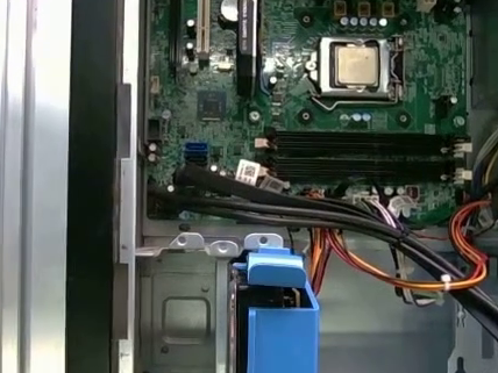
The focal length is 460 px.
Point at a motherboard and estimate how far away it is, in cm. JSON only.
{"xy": [307, 65], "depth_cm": 34.8}
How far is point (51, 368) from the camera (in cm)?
35.8
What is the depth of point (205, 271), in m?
0.357
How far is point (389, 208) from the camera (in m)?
0.334
